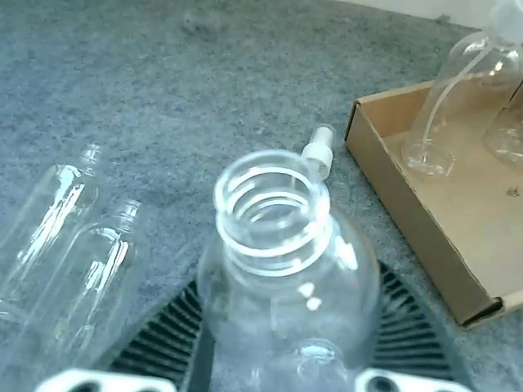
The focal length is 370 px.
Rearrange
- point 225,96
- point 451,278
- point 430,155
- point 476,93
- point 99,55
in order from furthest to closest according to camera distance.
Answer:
point 99,55
point 225,96
point 430,155
point 476,93
point 451,278

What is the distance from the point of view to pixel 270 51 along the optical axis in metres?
0.356

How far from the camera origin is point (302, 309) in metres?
0.092

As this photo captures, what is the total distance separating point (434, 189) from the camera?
0.261 meters

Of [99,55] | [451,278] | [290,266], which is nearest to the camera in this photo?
[290,266]

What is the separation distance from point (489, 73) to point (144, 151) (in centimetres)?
23.0

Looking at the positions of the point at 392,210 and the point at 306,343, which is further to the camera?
the point at 392,210

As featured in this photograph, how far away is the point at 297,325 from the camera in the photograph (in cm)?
9.3

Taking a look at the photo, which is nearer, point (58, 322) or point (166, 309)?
point (166, 309)

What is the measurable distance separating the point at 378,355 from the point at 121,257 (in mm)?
179

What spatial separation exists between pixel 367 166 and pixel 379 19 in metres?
0.224

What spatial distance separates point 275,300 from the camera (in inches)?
3.61

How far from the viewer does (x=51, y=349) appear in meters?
0.193

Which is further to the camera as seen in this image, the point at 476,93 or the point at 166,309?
the point at 476,93

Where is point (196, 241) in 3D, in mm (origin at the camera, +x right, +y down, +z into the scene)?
(-47, 29, 232)

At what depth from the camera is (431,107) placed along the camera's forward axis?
0.825 feet

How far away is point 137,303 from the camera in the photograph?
8.21 inches

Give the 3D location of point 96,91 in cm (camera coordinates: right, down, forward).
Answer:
(-14.8, -9.0, 31.5)

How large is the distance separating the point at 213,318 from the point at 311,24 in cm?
36.0

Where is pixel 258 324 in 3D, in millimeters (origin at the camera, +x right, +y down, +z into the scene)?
(-3, 33, 94)

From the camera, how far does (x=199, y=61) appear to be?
34.4 centimetres

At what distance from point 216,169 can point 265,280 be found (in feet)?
0.614

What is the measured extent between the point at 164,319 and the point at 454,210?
21.9 centimetres
